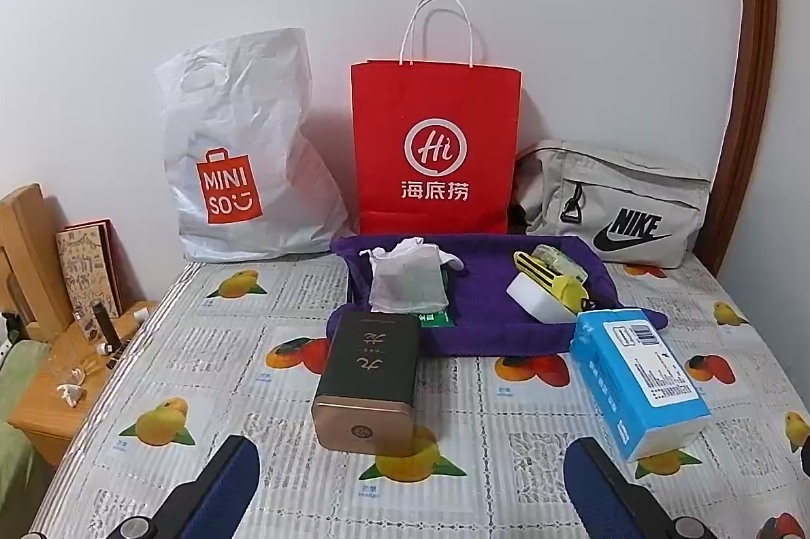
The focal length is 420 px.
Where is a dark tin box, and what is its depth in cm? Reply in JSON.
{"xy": [368, 383], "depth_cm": 33.0}
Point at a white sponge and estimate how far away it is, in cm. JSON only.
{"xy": [538, 294], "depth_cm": 42.1}
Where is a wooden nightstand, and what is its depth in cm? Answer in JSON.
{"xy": [65, 379], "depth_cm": 59.2}
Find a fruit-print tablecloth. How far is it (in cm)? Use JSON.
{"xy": [419, 535], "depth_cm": 29.0}
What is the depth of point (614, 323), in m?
0.401
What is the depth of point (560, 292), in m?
0.439
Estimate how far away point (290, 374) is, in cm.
41.7
